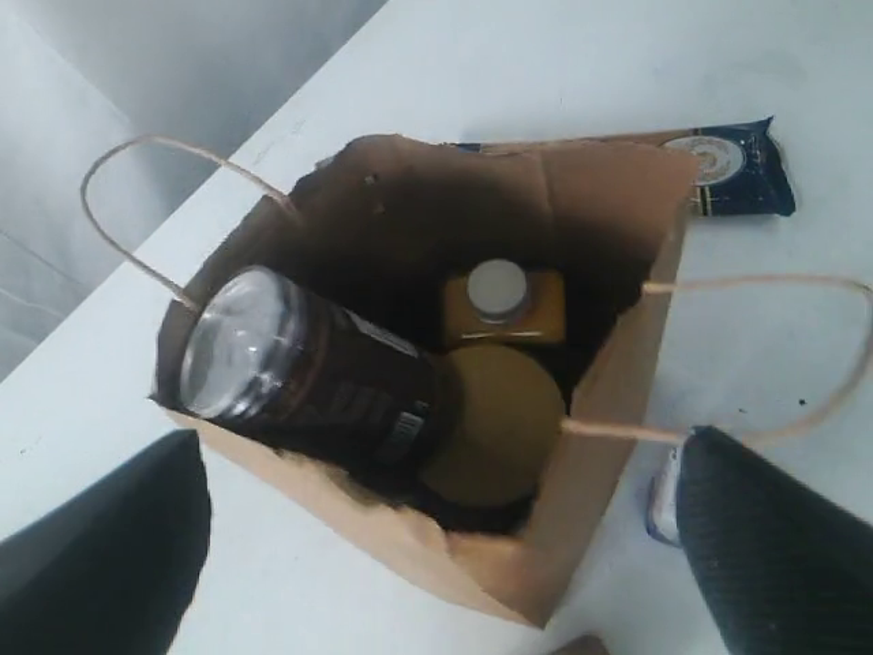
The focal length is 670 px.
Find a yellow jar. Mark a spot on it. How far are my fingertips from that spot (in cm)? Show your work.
Where the fingertips would meet: pixel (443, 475), depth ≈ 12.0 cm
Yellow jar: pixel (501, 302), depth ≈ 40.4 cm
Ahead = object depth - fingertip depth = 40.4 - 12.0 = 28.4 cm
Right of the fingertips ≈ 3.9 cm
Down from the fingertips ≈ -2.9 cm
Distance = √(ahead² + right² + down²) = √(28.4² + 3.9² + (-2.9)²) = 28.8 cm
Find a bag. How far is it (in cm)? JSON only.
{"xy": [614, 370], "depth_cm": 28.1}
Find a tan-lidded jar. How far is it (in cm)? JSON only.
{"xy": [491, 442], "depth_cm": 35.6}
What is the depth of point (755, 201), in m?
0.554
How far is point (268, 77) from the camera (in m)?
0.781
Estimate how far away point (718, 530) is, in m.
0.103
